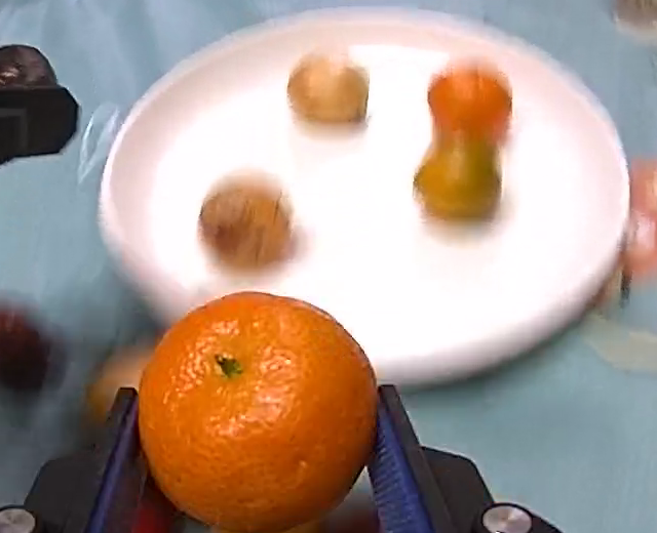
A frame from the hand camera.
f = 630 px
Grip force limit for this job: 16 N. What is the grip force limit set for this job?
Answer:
16 N
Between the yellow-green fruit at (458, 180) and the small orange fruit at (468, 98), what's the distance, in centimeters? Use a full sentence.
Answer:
The distance from the yellow-green fruit at (458, 180) to the small orange fruit at (468, 98) is 6.2 cm.
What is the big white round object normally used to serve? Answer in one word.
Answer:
Food
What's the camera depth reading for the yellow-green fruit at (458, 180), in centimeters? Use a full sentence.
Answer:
In camera coordinates, the yellow-green fruit at (458, 180) has a depth of 27.4 cm.
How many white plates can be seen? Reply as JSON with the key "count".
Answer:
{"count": 1}
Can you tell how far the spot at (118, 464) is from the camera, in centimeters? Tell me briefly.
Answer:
The depth of the spot at (118, 464) is 9.4 cm.
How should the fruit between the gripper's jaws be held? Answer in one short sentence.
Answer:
Grip it gently but firmly so that it isn't squashed or dropped.
